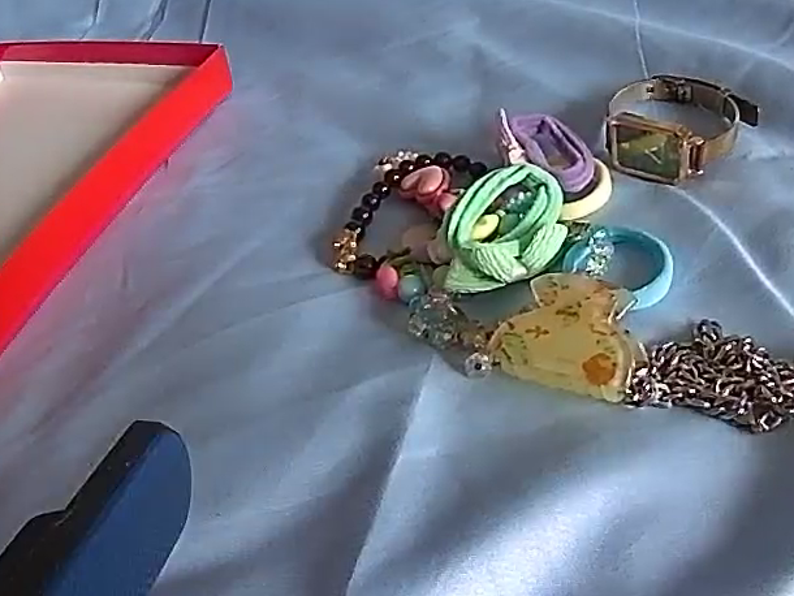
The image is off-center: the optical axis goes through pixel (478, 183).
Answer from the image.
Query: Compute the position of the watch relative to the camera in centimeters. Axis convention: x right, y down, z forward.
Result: (6.3, -2.7, 29.9)
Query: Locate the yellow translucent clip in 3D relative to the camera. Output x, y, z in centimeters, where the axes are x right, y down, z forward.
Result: (1.9, 4.1, 21.5)
